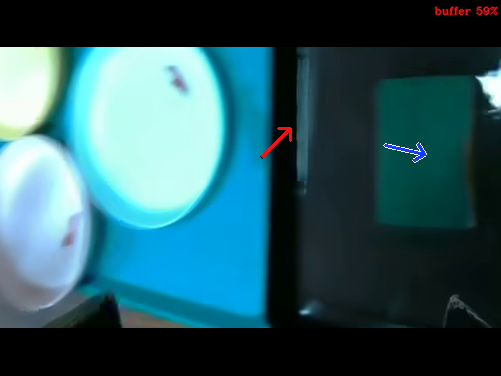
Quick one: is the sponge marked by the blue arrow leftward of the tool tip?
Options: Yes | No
No
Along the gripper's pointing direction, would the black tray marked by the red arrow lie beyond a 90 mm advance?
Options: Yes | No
Yes
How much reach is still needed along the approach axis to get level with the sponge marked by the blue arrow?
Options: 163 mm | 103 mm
163 mm
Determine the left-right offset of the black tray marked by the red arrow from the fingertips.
6 mm to the right
